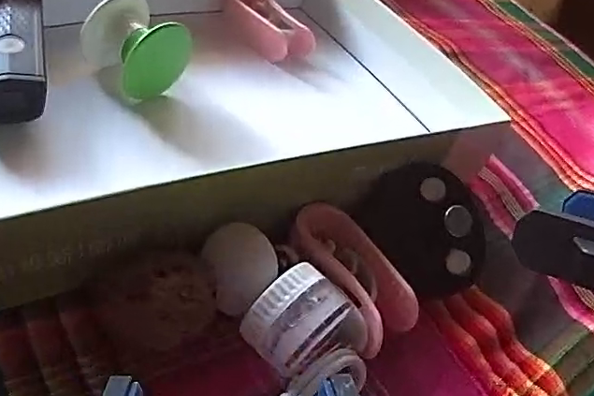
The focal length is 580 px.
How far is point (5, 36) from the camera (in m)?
0.193
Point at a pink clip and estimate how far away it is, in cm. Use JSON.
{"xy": [268, 31], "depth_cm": 25.2}
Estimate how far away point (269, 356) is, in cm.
14.5
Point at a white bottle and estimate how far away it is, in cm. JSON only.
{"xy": [300, 316], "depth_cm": 14.3}
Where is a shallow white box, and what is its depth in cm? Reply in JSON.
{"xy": [127, 223], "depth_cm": 14.4}
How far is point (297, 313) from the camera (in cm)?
14.3
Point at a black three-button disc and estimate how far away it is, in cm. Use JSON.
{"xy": [431, 227], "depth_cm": 18.5}
